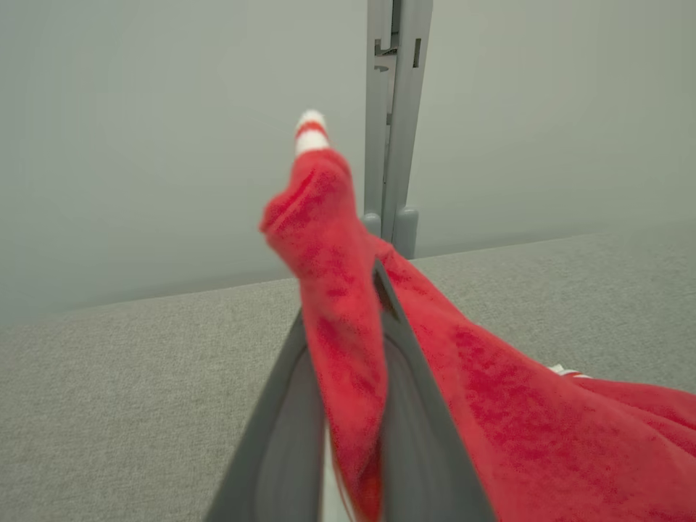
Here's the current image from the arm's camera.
Need to know if the surface at (48, 499) is further from the camera than the surface at (644, 60).
Answer:
no
How far into the scene is the surface at (69, 461), counting from the camera, in mm? No need to be exact.
Answer:
~190 mm
Give me the depth of the surface at (607, 308). Use mm. No need to be exact.
Answer:
~275 mm
What's the z-distance of the surface at (163, 93) from the camera, in mm? No need to be exact.
Answer:
~411 mm
Pick the nearer of the surface at (519, 323) and the surface at (130, 218).
Answer:
the surface at (519, 323)
Find the distance between the surface at (163, 93) and the surface at (607, 308). Use mm. No need to be exact.
Answer:
~510 mm
What is the direct line distance between the surface at (48, 499) and the surface at (519, 323), in mm? No need to be exact.
Answer:
~310 mm
